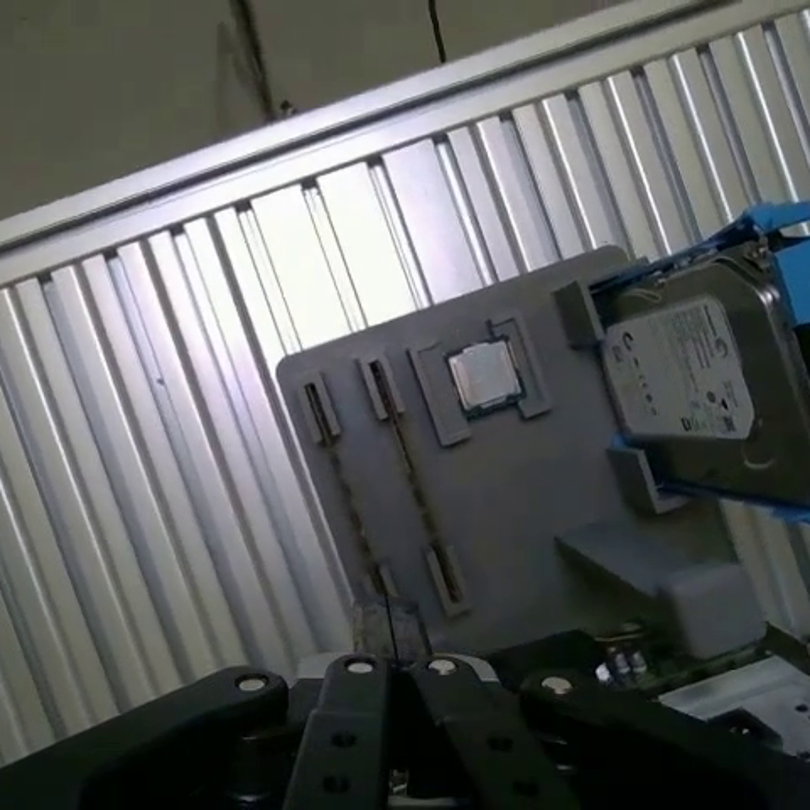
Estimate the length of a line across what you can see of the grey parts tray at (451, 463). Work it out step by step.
True size: about 16.8 cm
Opposite edges: (332, 530), (617, 430)
Size in the image = sqrt((617 - 332)^2 + (530 - 430)^2) = 302 px
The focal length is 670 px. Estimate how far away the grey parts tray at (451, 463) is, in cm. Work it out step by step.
Distance from the camera = focal length * true size / size in the image = 670 * 16.8 / 302 = 37.3 cm
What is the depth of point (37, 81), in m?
1.070
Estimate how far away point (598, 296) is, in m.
0.347
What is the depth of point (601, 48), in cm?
37.7
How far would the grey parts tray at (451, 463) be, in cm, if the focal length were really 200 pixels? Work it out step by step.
Distance from the camera = focal length * true size / size in the image = 200 * 16.8 / 302 = 11.1 cm
